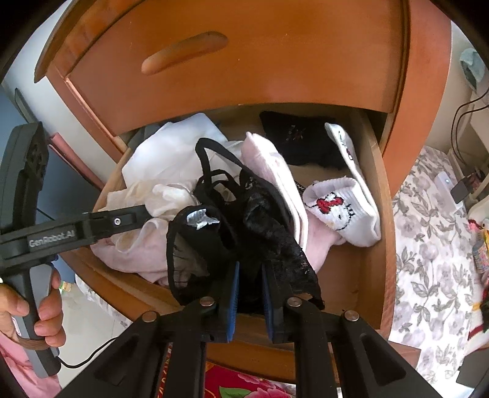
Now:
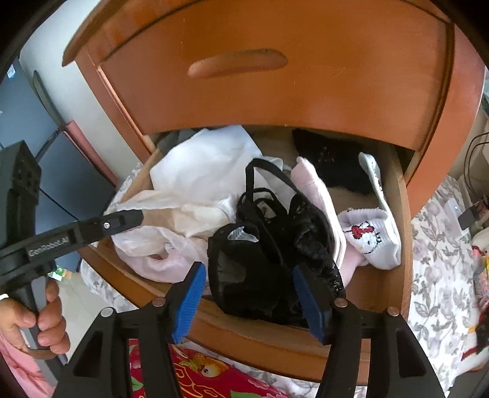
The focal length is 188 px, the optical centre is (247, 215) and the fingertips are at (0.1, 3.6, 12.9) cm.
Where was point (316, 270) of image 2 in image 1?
[274, 252]
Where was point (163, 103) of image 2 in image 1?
[125, 103]
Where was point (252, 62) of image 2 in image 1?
[196, 48]
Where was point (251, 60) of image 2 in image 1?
[195, 46]
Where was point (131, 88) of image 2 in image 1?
[96, 94]
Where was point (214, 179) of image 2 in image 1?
[178, 170]
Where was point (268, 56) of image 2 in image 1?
[209, 39]
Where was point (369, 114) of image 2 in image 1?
[327, 79]
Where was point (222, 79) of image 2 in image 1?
[171, 69]
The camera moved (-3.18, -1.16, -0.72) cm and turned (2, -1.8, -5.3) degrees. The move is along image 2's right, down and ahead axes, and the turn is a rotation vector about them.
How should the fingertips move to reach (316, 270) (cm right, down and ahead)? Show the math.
Match in image 1: (274, 252)
Lens distortion: too large to triangulate
Depth by eye ≈ 12.8 cm
Right of the camera ≈ 5.1 cm
Down from the camera ≈ 4.1 cm
Offset = (right, down, depth) - fingertips = (5.1, 4.1, 12.8) - (0.1, 3.6, 12.9) = (5.0, 0.5, -0.1) cm
Between the fingers? maybe
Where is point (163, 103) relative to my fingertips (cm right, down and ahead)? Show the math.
Match in image 1: (125, 103)
Lens distortion: too large to triangulate
Depth by eye ≈ 18.5 cm
Right of the camera ≈ -10.4 cm
Down from the camera ≈ -13.9 cm
Offset = (right, down, depth) - fingertips = (-10.4, -13.9, 18.5) - (0.1, 3.6, 12.9) = (-10.5, -17.5, 5.6) cm
Between the fingers? no
